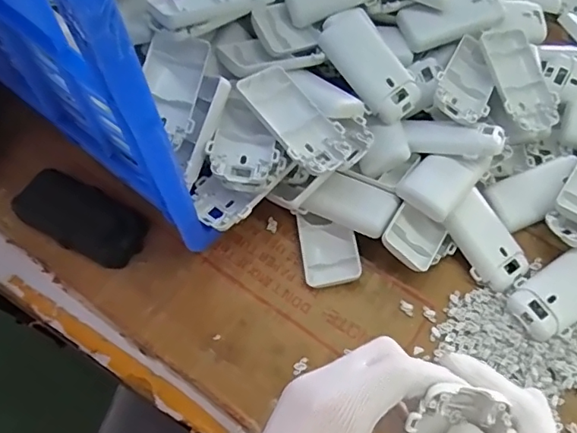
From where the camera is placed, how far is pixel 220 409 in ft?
1.258

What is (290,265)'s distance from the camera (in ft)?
1.404

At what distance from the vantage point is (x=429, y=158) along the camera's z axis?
0.421 meters

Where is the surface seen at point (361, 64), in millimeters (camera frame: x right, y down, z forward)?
(61, -126, 422)

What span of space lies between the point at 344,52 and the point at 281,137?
108 mm

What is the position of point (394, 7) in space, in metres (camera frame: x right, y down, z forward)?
(0.094, -0.186, 0.453)

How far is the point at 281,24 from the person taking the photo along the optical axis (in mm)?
439

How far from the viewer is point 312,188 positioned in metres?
0.412

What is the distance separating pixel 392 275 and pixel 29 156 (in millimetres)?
339

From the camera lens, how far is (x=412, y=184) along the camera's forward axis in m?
0.394

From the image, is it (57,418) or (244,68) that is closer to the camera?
(244,68)

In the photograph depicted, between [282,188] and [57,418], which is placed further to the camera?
[57,418]

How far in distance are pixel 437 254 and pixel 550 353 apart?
110 mm

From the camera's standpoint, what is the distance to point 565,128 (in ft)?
1.455

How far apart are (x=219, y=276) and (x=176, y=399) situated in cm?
10.0

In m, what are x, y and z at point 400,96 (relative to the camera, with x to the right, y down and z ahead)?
(0.093, -0.099, 0.420)

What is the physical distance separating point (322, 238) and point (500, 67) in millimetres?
212

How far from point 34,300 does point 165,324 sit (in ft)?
0.362

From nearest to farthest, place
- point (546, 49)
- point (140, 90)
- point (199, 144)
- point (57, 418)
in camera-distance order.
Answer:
point (140, 90)
point (199, 144)
point (546, 49)
point (57, 418)

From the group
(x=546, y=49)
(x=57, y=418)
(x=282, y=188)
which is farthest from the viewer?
(x=57, y=418)

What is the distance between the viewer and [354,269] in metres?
0.411

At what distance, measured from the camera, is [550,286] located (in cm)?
38.2
